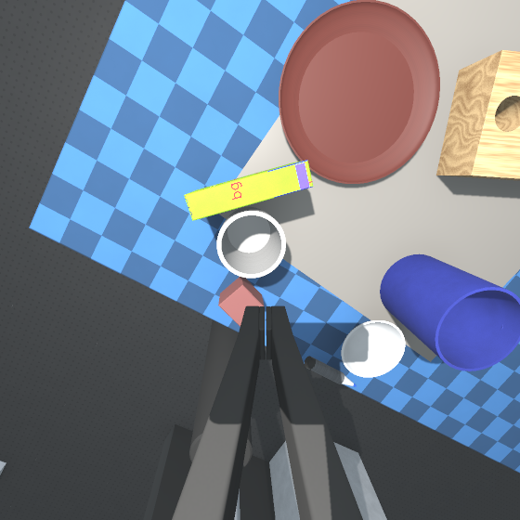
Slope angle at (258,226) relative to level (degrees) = 0
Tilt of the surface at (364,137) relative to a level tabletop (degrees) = 0
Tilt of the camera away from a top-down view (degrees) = 17
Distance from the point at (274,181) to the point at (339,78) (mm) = 152
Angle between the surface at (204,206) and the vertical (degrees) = 90
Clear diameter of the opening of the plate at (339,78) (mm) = 170
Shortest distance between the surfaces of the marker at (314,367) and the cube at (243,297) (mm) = 112
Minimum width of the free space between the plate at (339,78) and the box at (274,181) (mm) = 7
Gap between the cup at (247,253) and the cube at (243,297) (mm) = 23
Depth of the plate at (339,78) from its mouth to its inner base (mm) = 10
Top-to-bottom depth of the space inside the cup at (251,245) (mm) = 68
